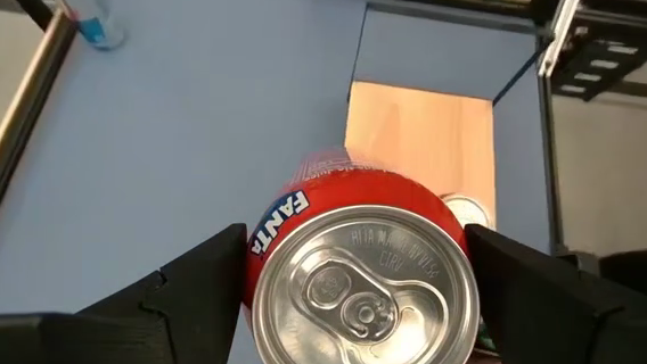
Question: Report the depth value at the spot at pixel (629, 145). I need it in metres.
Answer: ~1.598 m

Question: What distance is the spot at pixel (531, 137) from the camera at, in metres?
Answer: ~0.569 m

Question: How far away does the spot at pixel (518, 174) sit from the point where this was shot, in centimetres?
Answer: ~54.5 cm

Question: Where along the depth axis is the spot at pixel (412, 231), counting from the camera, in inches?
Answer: ~3.8 in

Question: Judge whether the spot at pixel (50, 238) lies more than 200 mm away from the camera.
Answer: Yep

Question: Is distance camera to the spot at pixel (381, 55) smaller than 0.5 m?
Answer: Nope

